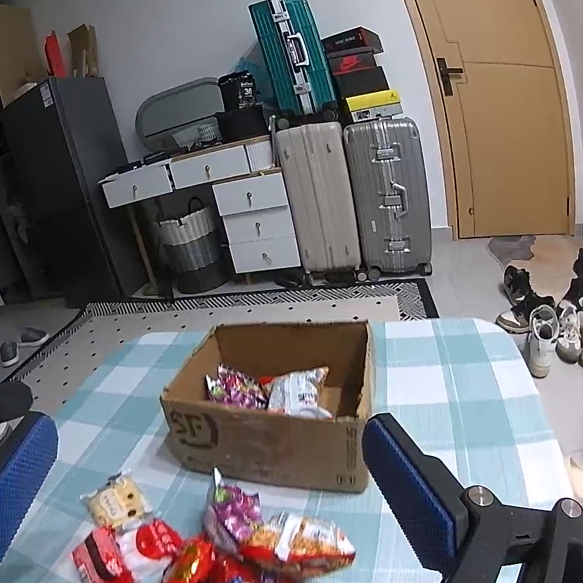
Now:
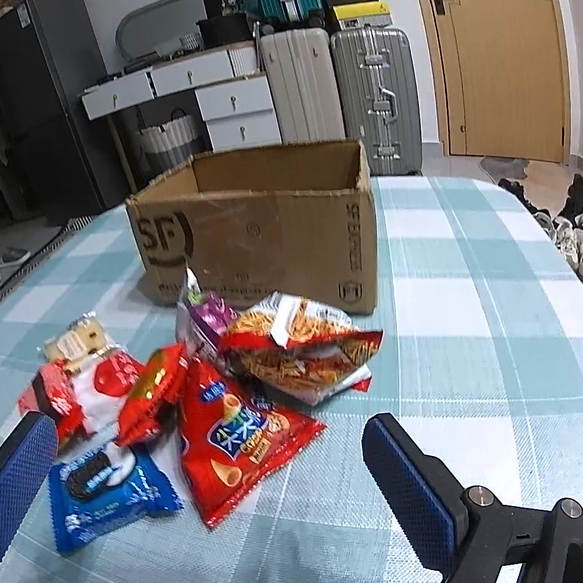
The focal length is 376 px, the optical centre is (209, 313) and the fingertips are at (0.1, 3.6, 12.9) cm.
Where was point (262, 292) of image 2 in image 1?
[274, 475]
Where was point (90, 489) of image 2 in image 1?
out of view
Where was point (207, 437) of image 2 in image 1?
out of view
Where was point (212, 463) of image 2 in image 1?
out of view
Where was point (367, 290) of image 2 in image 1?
[360, 479]
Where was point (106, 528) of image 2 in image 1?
out of view
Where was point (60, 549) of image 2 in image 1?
out of view
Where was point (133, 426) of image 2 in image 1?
out of view
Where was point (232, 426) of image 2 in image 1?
out of view
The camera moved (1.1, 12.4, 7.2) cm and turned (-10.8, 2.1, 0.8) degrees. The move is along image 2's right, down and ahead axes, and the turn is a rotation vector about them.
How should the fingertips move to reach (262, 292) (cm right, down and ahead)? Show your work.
Same point in image 1: (274, 475)
Lens distortion: too large to triangulate
Depth ~ 34.7 cm
Right of the camera = (x - centre x) * depth / focal length = (262 - 209) * 34.7 / 376 = 4.9 cm
Down from the camera = (y - centre y) * depth / focal length = (292 - 313) * 34.7 / 376 = -1.9 cm
Offset = (right, down, depth) - fingertips = (4.9, -1.9, 34.7) - (0.1, 3.6, 12.9) = (4.8, -5.5, 21.8) cm
If I closed now, would that point be between the fingertips? no
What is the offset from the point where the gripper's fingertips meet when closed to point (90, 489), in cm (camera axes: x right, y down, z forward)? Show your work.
Same point in image 1: out of view, so can't triangulate
Depth ~ 21.4 cm
Right of the camera ~ -7.7 cm
Down from the camera ~ 11.4 cm
Offset = (right, down, depth) - fingertips = (-7.7, 11.4, 21.4) - (0.1, 3.6, 12.9) = (-7.8, 7.8, 8.5) cm
If I closed now, would that point be between the fingertips? no
